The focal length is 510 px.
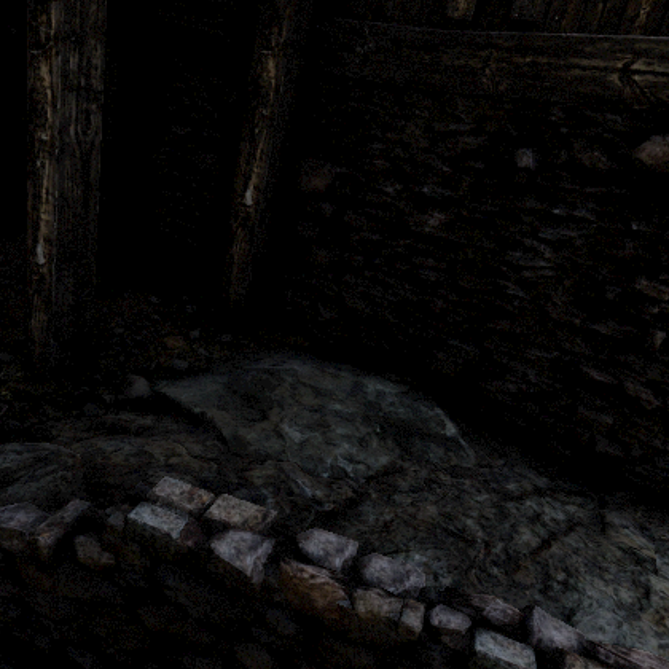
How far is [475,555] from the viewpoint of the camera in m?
2.84

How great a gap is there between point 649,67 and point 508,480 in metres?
2.94

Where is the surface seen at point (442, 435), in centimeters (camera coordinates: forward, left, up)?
(404, -86, -84)

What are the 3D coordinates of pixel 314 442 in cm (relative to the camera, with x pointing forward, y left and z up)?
(353, 14, -78)

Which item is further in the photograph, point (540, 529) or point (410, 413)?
point (410, 413)

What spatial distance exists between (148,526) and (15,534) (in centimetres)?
59

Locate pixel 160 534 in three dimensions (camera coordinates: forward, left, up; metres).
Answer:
(1.50, 0.55, -0.63)

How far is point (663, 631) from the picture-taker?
258 cm

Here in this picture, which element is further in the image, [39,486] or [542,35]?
[542,35]

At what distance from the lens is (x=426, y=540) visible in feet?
9.42

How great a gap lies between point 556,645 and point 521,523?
6.36 ft

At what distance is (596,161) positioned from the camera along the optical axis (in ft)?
13.1

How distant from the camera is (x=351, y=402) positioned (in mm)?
4069

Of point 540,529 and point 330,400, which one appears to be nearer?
point 540,529

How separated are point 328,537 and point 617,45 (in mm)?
3907

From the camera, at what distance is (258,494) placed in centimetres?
284

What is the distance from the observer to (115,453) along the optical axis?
3.04 m

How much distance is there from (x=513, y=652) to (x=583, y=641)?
0.26 m

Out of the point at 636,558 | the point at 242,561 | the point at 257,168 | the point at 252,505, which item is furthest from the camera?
the point at 257,168

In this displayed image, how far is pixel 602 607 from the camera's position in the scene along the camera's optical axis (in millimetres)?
2635

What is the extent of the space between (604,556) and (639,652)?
75.4 inches

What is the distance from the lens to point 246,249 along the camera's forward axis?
5131mm

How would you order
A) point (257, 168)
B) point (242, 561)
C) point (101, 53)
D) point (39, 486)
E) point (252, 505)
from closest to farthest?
point (242, 561)
point (252, 505)
point (39, 486)
point (101, 53)
point (257, 168)
